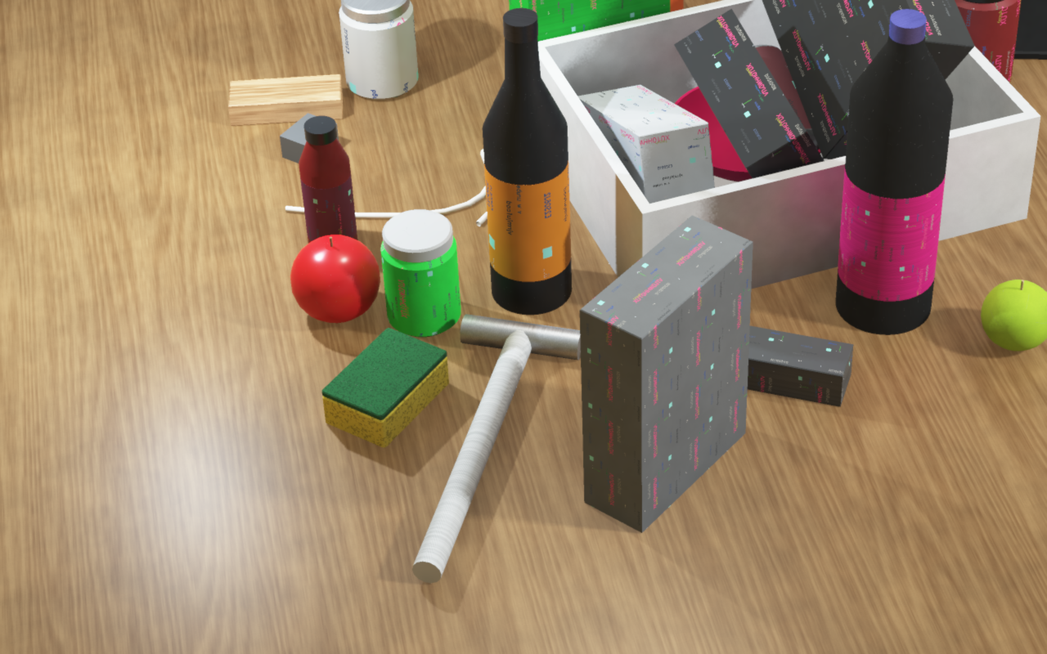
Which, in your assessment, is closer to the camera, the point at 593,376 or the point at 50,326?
the point at 593,376

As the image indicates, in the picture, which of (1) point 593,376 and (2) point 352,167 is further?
(2) point 352,167

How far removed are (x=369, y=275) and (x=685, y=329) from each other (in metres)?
0.386

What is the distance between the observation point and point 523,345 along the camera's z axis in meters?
2.034

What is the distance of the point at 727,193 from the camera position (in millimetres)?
2037

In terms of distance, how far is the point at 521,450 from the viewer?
1.962m

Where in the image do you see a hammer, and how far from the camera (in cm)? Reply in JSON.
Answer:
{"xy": [486, 423], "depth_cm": 195.3}

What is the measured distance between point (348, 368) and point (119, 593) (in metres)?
0.291

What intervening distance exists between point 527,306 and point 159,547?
0.424m

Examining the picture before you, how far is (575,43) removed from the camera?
88.23 inches

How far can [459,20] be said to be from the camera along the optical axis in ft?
8.187

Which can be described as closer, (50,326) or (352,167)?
(50,326)

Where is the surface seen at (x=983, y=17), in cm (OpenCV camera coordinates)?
(46.2, -31.1, 226.9)

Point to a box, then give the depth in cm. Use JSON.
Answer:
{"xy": [665, 371], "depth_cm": 179.7}

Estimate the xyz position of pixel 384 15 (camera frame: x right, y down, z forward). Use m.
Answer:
(-0.142, -0.319, 2.314)

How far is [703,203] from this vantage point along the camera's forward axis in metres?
2.035

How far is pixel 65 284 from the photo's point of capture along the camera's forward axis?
2.161 metres

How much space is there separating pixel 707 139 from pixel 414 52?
42.4 centimetres

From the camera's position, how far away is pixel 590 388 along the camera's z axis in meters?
1.818
